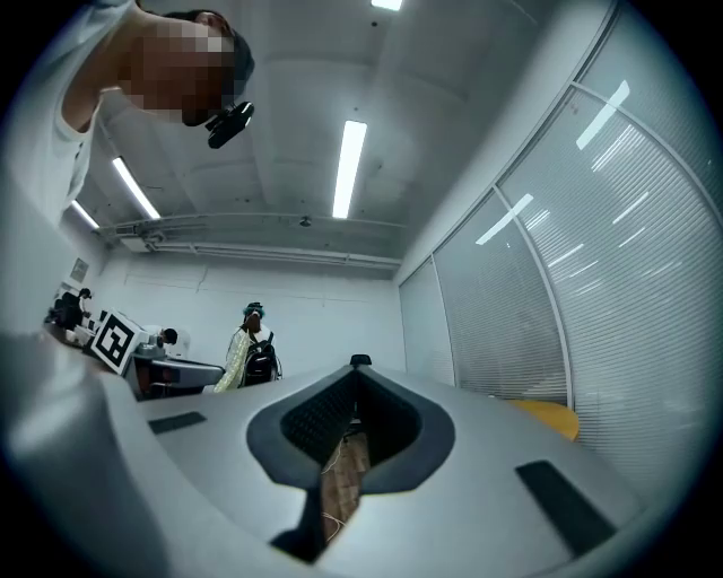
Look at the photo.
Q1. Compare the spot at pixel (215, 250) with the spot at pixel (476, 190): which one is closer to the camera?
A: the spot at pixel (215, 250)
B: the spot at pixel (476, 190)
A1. B

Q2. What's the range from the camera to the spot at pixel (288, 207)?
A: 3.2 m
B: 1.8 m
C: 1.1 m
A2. A

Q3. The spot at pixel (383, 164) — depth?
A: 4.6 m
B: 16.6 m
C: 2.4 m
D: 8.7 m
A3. C

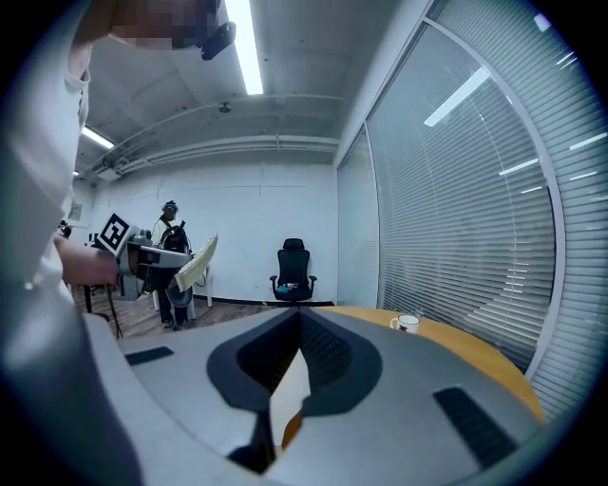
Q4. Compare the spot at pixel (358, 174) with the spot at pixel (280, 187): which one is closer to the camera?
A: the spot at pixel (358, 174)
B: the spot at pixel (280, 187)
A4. A

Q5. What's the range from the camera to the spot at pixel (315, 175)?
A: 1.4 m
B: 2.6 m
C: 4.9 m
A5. B

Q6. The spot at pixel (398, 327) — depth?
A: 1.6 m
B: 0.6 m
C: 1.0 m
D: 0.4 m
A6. D

